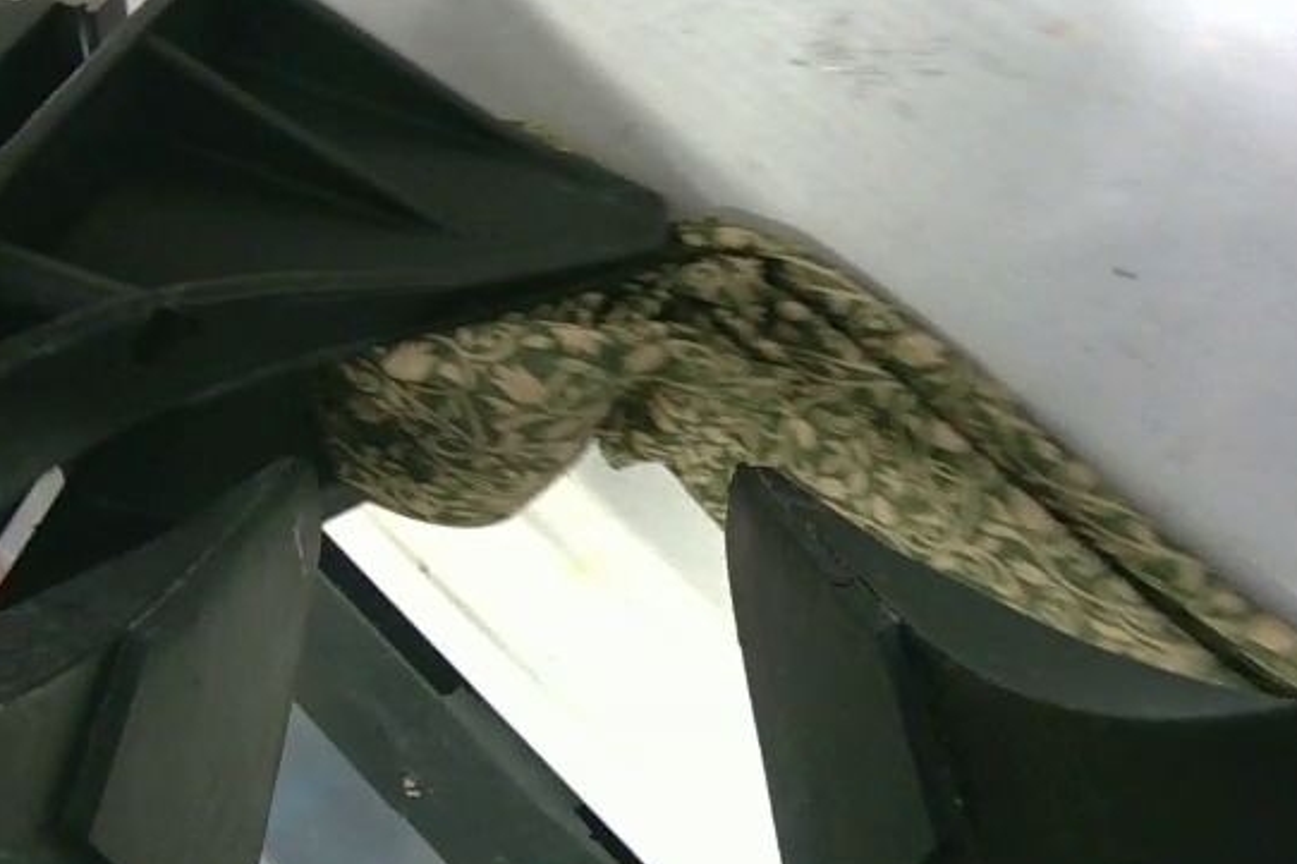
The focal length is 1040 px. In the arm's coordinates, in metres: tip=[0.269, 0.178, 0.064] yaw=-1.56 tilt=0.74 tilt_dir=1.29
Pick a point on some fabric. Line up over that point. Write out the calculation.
Fabric: pixel (740, 360)
Spot straight below the gripper: (677, 356)
Offset right in the image ≈ 0.009 m
Offset up in the image ≈ 0.001 m
Image right, in the arm's axes = (cos(yaw), sin(yaw)) = (cos(-1.56), sin(-1.56)) = (0.011, -1.000)
Image up, in the arm's axes = (-sin(yaw), cos(yaw)) = (1.000, 0.011)
Move = offset right * image right + offset up * image up = 0.009 * (0.011, -1.000) + 0.001 * (1.000, 0.011) = (0.001, -0.009) m
New position = tip + move = (0.269, 0.178) + (0.001, -0.009) = (0.270, 0.169) m
Length of the move = sqrt(0.001^2 + (-0.009)^2) = 0.009 m
Lined up to begin with (within 0.02 m)? 0.009 < 0.02, so yes
